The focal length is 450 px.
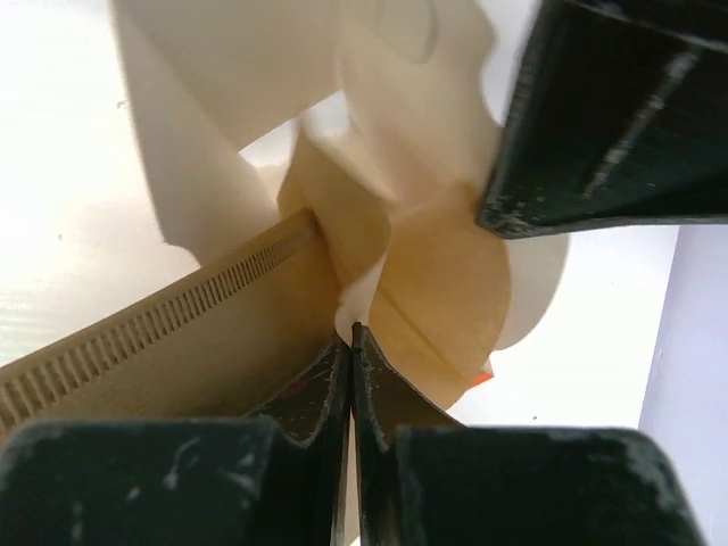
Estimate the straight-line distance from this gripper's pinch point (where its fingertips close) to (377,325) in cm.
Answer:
1.8

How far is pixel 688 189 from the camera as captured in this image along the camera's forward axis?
91 millimetres

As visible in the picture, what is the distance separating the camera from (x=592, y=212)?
11.0cm

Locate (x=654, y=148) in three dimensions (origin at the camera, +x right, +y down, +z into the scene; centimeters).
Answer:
(5.8, -2.6, 8.8)

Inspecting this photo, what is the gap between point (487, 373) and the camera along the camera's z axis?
32.0cm

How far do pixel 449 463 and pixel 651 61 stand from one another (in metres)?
0.077

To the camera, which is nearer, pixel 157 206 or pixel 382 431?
pixel 382 431

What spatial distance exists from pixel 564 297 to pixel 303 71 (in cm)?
26.3

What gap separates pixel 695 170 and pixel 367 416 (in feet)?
0.263

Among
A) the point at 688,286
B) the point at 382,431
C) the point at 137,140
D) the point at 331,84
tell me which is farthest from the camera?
the point at 688,286

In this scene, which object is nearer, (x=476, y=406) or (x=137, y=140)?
(x=137, y=140)

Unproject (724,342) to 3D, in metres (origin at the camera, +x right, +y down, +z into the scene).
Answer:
(0.324, 0.060, 0.397)

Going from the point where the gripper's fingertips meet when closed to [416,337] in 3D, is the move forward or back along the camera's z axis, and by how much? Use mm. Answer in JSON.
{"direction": "forward", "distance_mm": 21}

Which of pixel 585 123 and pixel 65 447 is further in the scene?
pixel 585 123

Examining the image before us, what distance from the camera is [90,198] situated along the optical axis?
0.189 meters

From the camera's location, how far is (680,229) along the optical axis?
439 millimetres

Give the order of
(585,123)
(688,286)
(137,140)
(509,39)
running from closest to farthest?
(585,123), (137,140), (509,39), (688,286)

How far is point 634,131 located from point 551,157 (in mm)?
19

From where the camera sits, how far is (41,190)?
18.0 cm

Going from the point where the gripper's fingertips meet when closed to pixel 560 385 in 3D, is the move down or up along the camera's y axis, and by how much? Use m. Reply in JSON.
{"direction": "down", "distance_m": 0.069}

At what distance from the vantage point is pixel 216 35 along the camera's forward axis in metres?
0.199

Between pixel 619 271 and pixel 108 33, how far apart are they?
0.402m

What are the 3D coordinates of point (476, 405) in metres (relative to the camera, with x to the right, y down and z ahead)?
(0.080, 0.092, 0.318)

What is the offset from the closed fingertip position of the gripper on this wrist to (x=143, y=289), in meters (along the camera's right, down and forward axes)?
(-0.097, -0.014, 0.054)

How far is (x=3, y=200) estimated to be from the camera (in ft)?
0.572

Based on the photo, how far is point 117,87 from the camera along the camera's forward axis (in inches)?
7.45
